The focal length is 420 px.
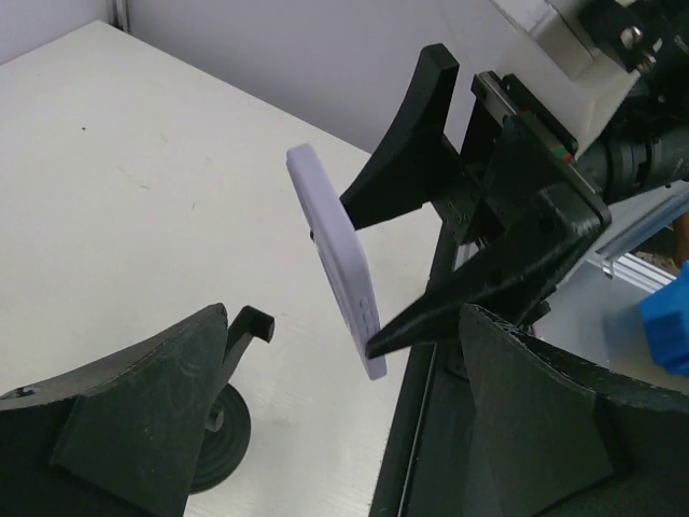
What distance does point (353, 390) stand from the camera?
0.50m

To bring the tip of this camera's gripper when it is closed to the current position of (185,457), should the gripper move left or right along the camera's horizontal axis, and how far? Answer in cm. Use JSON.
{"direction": "left", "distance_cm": 4.1}

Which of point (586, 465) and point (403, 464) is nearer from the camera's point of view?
point (586, 465)

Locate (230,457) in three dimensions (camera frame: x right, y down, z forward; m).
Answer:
(-0.113, 0.187, 0.409)

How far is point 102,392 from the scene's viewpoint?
0.248 feet

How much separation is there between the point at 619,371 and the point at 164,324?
67.0cm

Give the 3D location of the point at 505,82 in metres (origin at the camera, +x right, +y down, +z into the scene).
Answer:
(0.074, -0.085, 0.195)

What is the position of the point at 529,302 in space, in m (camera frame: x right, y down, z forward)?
(0.081, 0.016, 0.187)

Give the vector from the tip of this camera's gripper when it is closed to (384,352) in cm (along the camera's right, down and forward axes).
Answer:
(2.1, 2.9, 7.3)

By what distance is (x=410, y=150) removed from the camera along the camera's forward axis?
0.747 ft

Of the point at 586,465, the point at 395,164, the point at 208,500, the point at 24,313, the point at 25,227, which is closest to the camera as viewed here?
the point at 586,465

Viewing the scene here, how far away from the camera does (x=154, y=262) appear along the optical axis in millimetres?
510

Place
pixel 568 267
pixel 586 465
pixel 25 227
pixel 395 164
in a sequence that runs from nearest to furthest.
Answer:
1. pixel 586 465
2. pixel 568 267
3. pixel 395 164
4. pixel 25 227

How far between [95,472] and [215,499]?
377mm

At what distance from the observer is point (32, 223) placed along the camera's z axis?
1.598ft

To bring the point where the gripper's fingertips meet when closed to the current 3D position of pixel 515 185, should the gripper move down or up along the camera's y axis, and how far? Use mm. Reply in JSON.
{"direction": "up", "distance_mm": 53}

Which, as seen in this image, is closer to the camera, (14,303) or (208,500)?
(208,500)

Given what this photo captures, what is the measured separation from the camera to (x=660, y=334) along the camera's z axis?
2.304ft

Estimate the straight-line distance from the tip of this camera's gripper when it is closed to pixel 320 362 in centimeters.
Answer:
37.1

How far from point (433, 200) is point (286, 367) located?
29.6 cm

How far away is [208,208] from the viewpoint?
0.58m

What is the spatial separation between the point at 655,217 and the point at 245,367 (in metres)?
0.72

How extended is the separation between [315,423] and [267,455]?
6.1 centimetres

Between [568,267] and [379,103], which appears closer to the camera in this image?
[568,267]

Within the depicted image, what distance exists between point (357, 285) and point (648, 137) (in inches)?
6.36

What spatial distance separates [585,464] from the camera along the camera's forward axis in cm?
7.1

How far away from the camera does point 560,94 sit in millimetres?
166
